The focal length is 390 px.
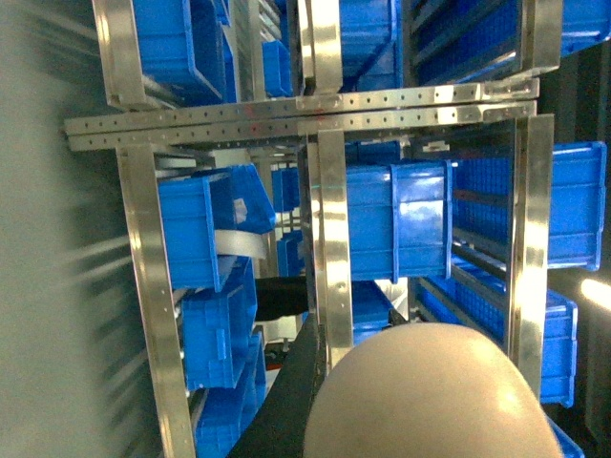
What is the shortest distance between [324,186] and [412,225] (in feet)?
0.963

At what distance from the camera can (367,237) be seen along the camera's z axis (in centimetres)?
115.9

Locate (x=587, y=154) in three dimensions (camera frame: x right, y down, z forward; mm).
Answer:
(742, -228, 1043)

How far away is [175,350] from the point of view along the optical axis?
3.975 feet

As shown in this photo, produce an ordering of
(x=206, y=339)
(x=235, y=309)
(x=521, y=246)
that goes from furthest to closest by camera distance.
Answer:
(x=235, y=309) > (x=206, y=339) > (x=521, y=246)

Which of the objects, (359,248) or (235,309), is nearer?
(359,248)

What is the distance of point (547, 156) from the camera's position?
1.016 m

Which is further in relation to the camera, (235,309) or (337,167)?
(235,309)

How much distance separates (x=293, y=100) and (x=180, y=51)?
0.348m

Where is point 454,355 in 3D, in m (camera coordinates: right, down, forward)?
(0.028, 0.024, 0.077)

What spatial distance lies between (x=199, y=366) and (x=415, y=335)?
1388 millimetres

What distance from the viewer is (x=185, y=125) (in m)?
1.227

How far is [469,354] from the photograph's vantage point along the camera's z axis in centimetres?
7.7

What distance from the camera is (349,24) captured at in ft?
3.387

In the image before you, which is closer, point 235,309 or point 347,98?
point 347,98

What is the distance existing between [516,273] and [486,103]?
51.2cm

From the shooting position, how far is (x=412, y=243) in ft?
3.802

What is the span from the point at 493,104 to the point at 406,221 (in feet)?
1.426

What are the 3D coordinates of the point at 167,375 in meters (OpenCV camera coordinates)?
(-0.473, 0.444, 1.228)

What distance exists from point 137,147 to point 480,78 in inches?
44.63

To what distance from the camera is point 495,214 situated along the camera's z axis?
4.050 ft

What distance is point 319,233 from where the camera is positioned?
1.116 meters

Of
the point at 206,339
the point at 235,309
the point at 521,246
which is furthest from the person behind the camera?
the point at 235,309
